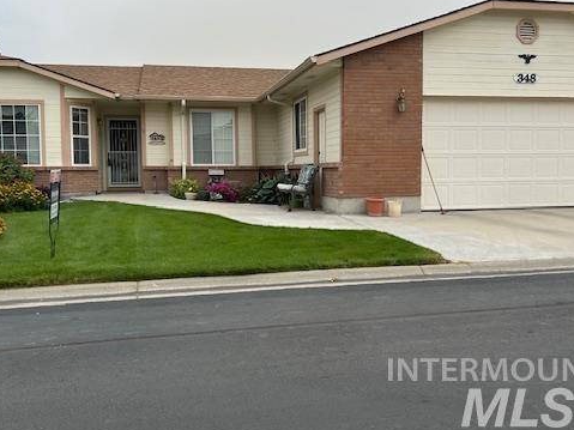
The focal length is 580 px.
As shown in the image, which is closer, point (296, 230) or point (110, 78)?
point (296, 230)

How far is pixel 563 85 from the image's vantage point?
568 inches

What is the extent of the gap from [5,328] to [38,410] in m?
2.17

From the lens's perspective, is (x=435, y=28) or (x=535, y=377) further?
(x=435, y=28)

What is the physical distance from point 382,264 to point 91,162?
527 inches

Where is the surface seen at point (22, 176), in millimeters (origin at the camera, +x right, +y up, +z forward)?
(-7663, 1112, 16744)

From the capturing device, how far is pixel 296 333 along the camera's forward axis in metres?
5.31

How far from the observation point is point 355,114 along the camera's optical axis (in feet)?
43.9

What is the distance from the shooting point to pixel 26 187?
15064mm

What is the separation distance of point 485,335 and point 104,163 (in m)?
18.1

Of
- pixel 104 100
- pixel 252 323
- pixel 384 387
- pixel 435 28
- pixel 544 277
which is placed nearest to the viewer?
pixel 384 387

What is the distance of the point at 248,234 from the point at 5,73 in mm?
11664

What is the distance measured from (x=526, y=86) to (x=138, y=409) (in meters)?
13.3

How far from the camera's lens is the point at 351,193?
1358 centimetres

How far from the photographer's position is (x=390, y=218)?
12873 mm

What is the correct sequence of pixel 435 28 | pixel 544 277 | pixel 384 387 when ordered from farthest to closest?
pixel 435 28 → pixel 544 277 → pixel 384 387

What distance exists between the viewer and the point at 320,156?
50.9 ft

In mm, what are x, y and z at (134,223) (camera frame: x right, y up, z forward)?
(-3105, -169, 11844)

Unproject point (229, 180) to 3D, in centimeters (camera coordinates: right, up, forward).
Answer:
(-199, 121, 2014)

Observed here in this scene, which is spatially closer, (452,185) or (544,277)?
(544,277)

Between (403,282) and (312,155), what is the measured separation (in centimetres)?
906

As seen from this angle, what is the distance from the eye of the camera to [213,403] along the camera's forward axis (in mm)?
3838

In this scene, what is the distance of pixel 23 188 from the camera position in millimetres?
14978
